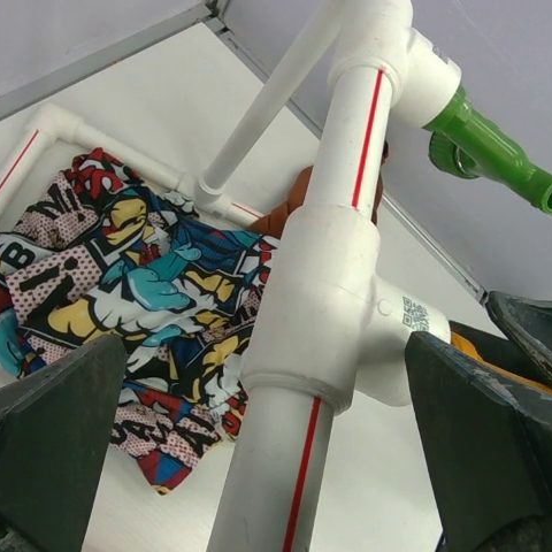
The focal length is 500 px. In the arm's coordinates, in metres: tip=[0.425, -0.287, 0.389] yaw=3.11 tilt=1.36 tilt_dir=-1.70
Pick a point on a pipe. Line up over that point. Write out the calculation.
Pipe: at (270, 495)
Where the gripper would land: (262, 339)
Gap right in the picture ≈ -0.001 m
Gap up in the picture ≈ -0.043 m
Picture right, in the arm's axes = (cos(yaw), sin(yaw)) = (cos(3.11), sin(3.11)) = (-1.000, 0.032)
Picture up, in the arm's axes = (-sin(yaw), cos(yaw)) = (-0.032, -1.000)
Move = gap right * picture right + gap up * picture up = -0.001 * (-1.000, 0.032) + (-0.043) * (-0.032, -1.000) = (0.002, 0.043) m
Goal = tip + move = (0.425, -0.287) + (0.002, 0.043) = (0.427, -0.244) m
Length of the move = sqrt(0.002^2 + 0.043^2) = 0.043 m
Lined up already (within 0.02 m)? 0.043 >= 0.02, so no
